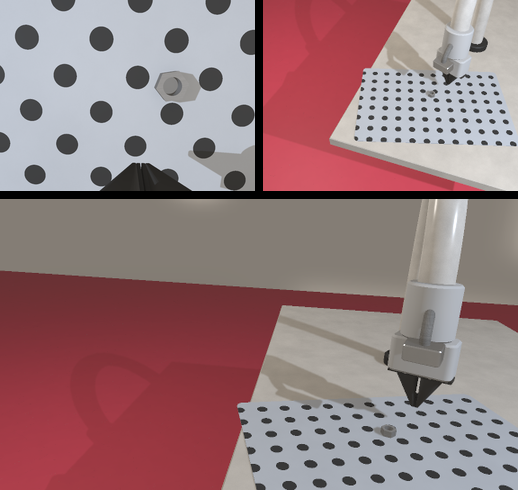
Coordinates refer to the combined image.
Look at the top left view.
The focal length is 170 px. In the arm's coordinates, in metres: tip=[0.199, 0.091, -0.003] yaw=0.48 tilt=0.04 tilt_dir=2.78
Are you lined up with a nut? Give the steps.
Nut: pixel (179, 89)
Going straight down, the gripper lands at: (137, 140)
Gap right in the image ~ 0.027 m
Gap up in the image ~ 0.041 m
Image right, in the arm's axes = (cos(yaw), sin(yaw)) = (cos(0.48), sin(0.48)) = (0.887, 0.462)
Image up, in the arm's axes = (-sin(yaw), cos(yaw)) = (-0.462, 0.887)
Move = gap right * image right + gap up * image up = 0.027 * (0.887, 0.462) + 0.041 * (-0.462, 0.887) = (0.005, 0.049) m
Goal = tip + move = (0.199, 0.091) + (0.005, 0.049) = (0.204, 0.140) m
Length of the move = sqrt(0.005**2 + 0.049**2) = 0.049 m
Lined up (within 0.02 m)? 0.049 >= 0.02, so no
